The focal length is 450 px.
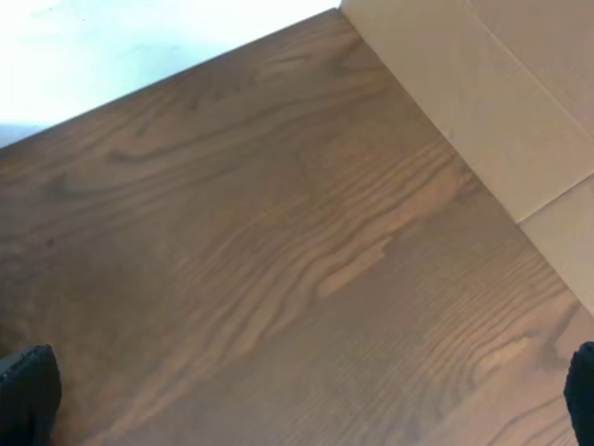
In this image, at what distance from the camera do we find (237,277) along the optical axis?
1.681 feet

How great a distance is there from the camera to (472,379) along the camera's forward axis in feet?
1.622

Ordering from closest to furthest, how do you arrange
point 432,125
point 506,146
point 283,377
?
1. point 283,377
2. point 506,146
3. point 432,125

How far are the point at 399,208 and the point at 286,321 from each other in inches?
7.89

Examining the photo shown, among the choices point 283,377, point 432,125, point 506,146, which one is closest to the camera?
point 283,377

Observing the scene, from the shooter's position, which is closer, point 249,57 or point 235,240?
point 235,240

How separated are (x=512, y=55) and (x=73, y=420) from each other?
0.576 metres

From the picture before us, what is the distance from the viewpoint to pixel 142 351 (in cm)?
47.6

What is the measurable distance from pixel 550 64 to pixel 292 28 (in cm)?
36.6

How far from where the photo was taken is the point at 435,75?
0.561 meters

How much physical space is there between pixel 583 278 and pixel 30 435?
1.920ft

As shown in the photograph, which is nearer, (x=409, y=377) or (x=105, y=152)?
(x=409, y=377)

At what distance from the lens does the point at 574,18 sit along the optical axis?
0.379 m

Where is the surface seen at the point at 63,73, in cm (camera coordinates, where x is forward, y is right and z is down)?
(50.3, -25.6, -16.4)

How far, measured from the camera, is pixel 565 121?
0.435 meters

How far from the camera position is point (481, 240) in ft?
1.825

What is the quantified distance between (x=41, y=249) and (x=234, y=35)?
35.6 cm

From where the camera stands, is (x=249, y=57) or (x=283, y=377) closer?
(x=283, y=377)

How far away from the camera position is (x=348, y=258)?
0.532 m

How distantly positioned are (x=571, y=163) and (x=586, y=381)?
446 millimetres

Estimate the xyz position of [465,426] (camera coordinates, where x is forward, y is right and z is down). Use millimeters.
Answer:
(476, 185, 222)

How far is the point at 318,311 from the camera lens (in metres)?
0.507

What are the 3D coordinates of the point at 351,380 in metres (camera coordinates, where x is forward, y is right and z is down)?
(0.483, 0.060, 0.171)
